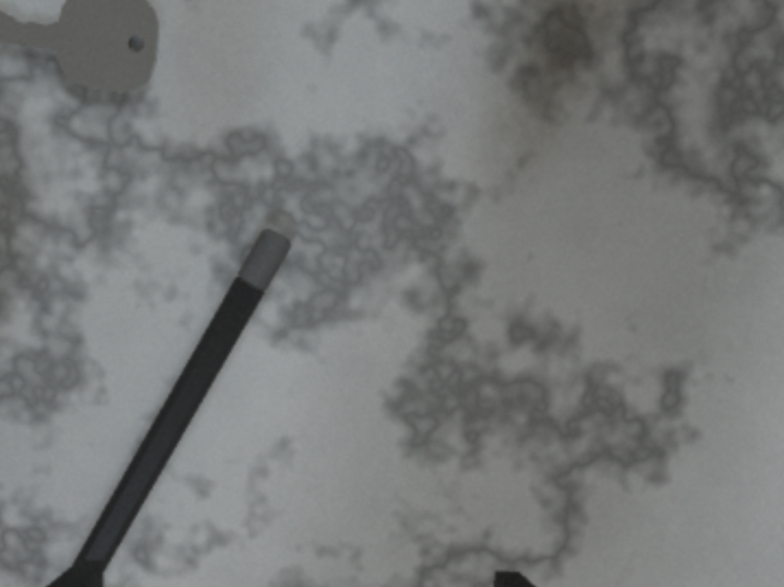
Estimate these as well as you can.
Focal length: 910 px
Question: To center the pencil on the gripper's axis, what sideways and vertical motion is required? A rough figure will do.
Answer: 29 millimeters left, 10 millimeters up

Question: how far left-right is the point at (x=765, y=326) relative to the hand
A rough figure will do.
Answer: 120 millimeters right

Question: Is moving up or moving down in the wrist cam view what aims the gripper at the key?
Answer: up

